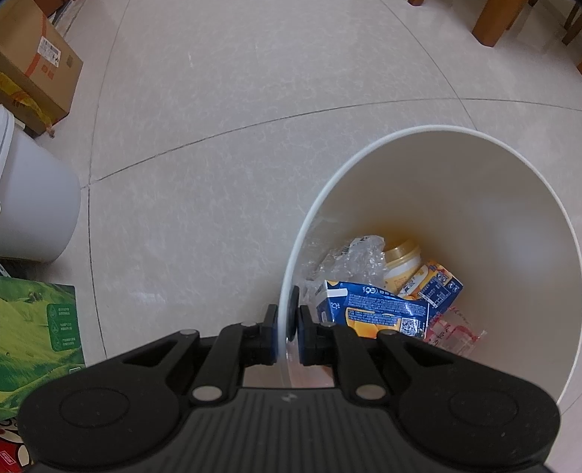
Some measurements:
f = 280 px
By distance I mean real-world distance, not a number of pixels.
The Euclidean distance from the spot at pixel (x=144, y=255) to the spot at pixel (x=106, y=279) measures 9 cm.
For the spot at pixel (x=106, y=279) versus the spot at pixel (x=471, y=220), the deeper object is the spot at pixel (x=106, y=279).
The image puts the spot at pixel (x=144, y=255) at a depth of 40 cm.
